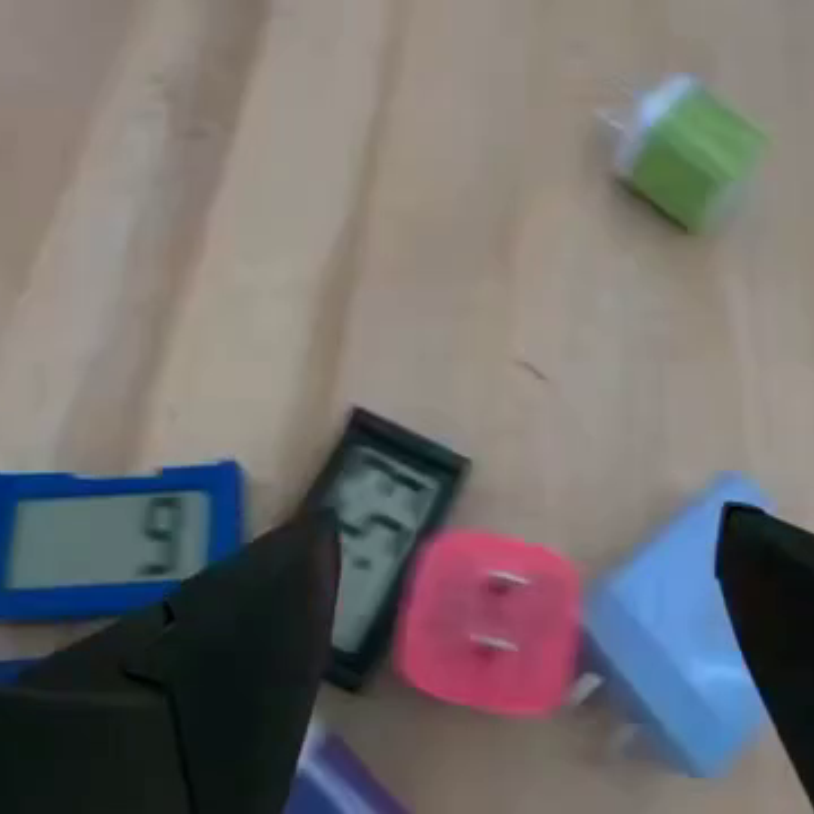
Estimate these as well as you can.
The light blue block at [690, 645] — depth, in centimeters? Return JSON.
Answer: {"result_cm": 15.7}
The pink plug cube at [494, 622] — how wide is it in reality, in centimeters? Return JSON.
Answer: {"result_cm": 3.6}
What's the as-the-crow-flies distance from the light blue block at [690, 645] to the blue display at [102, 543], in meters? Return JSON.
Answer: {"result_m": 0.134}
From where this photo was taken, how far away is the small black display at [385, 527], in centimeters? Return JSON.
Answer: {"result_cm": 17.3}
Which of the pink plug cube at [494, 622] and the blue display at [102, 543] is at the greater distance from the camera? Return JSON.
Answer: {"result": "blue display"}
